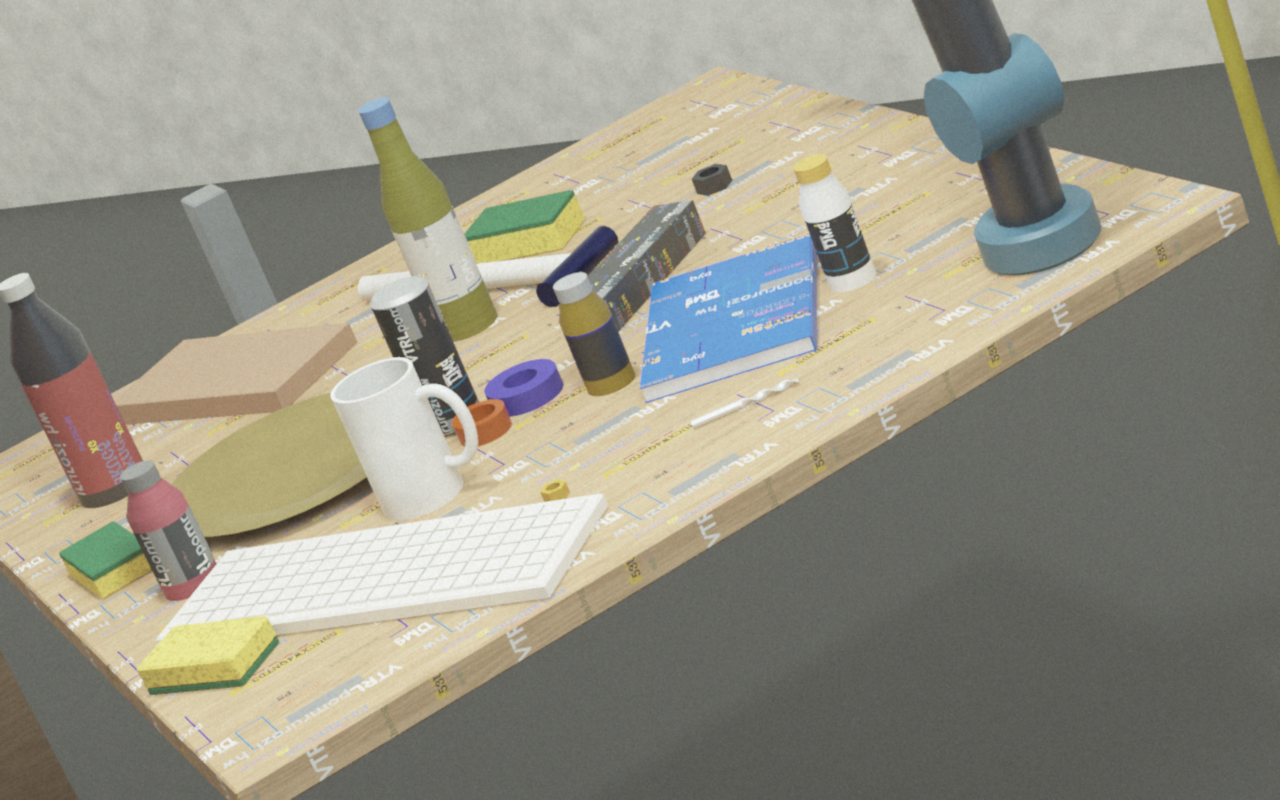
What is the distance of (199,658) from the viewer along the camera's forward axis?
2253 millimetres

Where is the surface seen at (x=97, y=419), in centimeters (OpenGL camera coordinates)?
(-48.8, -1.8, -264.6)

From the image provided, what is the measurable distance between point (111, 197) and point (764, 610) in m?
3.186

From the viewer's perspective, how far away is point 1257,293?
13.562 feet

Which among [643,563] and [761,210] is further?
[761,210]

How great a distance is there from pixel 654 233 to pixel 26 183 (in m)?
4.344

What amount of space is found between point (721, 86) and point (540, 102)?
273.0 centimetres

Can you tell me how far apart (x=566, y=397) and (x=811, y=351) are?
23.0 centimetres

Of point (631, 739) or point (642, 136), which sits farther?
point (631, 739)

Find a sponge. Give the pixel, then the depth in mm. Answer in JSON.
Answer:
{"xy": [208, 655], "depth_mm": 2252}

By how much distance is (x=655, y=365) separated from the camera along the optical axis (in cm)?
246.8

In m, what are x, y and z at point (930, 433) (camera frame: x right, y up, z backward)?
(0.406, -0.047, -4.113)

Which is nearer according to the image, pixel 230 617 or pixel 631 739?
pixel 230 617

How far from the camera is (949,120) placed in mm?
2371

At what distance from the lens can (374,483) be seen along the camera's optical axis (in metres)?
2.407

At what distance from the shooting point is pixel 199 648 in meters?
2.269

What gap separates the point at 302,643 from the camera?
7.459ft

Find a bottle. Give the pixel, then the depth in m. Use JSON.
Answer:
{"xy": [427, 226], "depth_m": 2.674}

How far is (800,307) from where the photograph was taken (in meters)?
2.467
